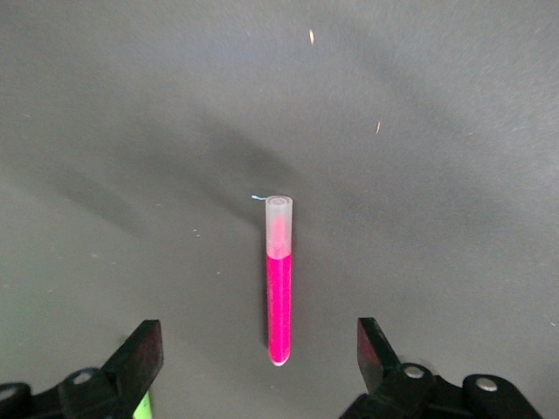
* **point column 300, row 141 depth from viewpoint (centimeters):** 18.3
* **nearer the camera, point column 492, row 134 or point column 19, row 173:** point column 492, row 134
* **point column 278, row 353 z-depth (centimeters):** 24.6
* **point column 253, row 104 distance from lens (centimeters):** 17.8
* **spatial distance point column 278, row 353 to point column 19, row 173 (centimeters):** 21.3
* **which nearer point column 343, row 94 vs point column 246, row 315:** point column 343, row 94
